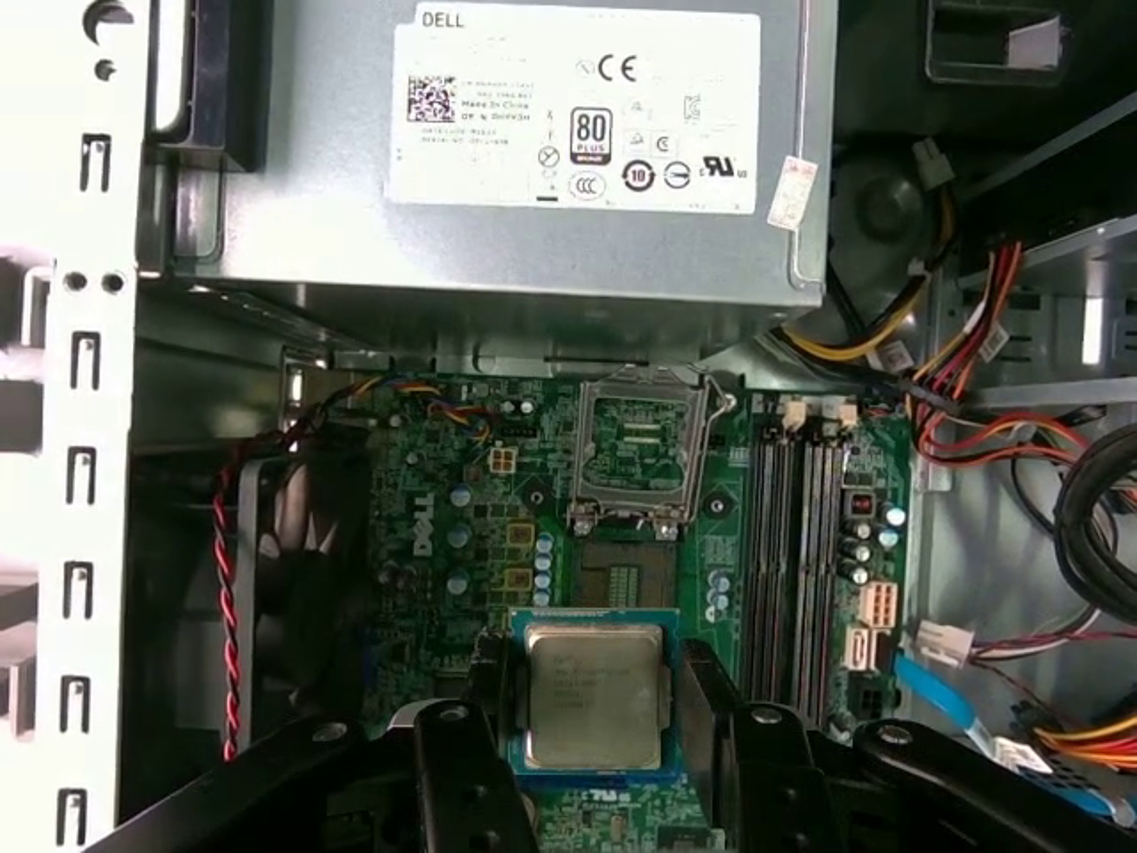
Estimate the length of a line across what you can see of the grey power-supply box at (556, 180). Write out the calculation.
True size ≈ 13.6 cm
Opposite edges: (180, 180), (826, 180)
Apparent size = 826 - 180 = 646 px
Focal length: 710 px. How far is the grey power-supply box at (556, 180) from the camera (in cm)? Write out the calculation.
Depth = focal length · true size / apparent size = 710 · 13.6 / 646 = 14.9 cm
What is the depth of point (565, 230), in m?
0.150
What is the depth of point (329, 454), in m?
0.211
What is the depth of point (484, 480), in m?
0.292
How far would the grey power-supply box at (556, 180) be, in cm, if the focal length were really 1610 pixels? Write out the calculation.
Depth = focal length · true size / apparent size = 1610 · 13.6 / 646 = 33.9 cm
